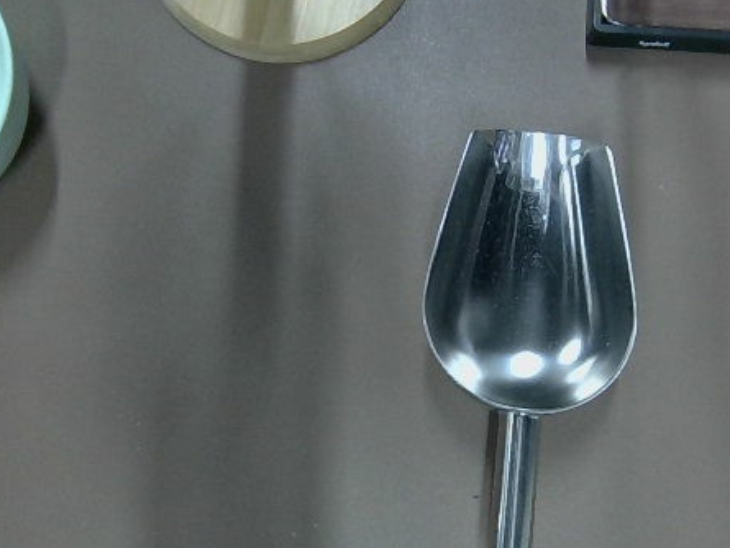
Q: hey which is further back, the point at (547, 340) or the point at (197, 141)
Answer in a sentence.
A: Of the point at (547, 340) and the point at (197, 141), the more distant from the viewpoint is the point at (197, 141).
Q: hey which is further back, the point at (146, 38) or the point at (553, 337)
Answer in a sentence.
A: Of the point at (146, 38) and the point at (553, 337), the more distant from the viewpoint is the point at (146, 38).
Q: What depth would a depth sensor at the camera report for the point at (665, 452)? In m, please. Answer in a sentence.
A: The point at (665, 452) is at a depth of 0.363m.
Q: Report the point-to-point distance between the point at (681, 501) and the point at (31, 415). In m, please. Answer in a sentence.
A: Between the point at (681, 501) and the point at (31, 415), the distance is 0.325m.
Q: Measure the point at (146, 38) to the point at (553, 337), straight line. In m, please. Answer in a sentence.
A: The vector from the point at (146, 38) to the point at (553, 337) has a length of 0.259m.
